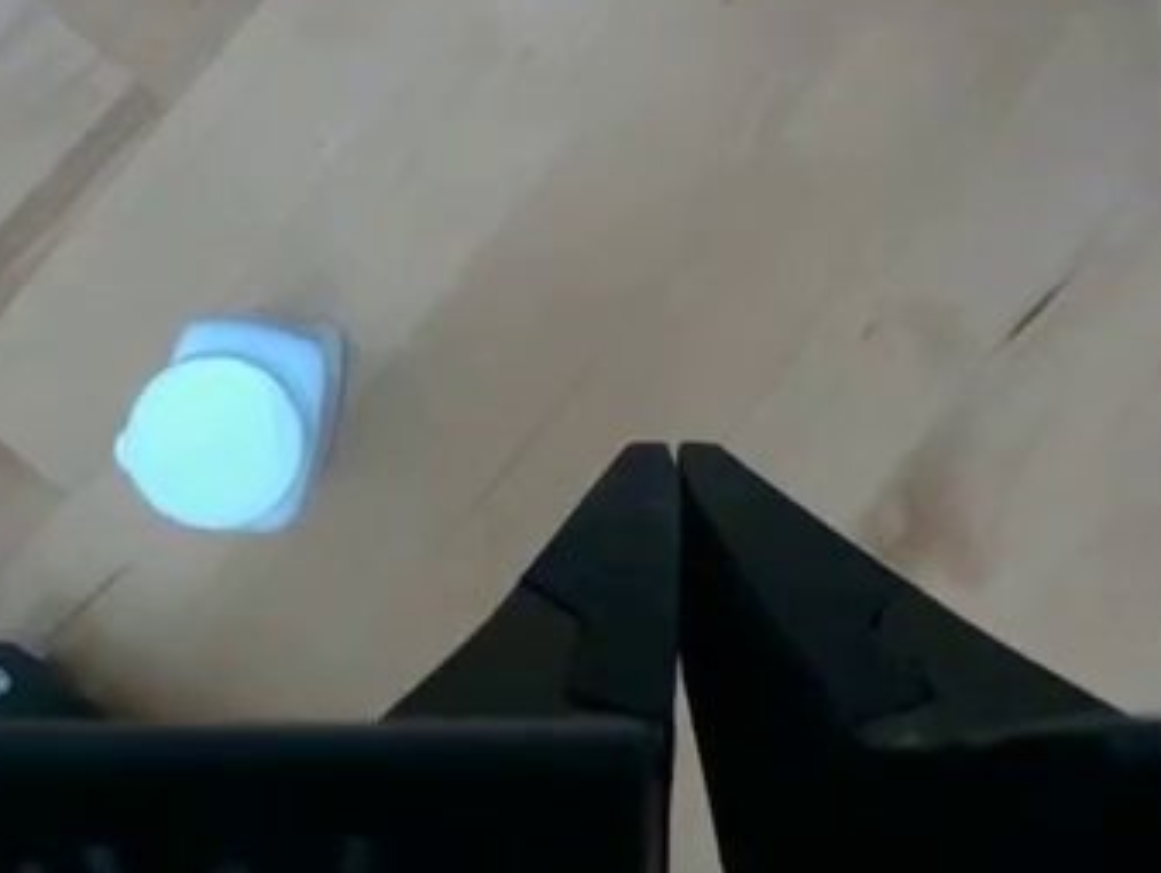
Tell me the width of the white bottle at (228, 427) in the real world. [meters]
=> 0.04 m
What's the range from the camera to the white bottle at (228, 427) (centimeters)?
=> 25 cm
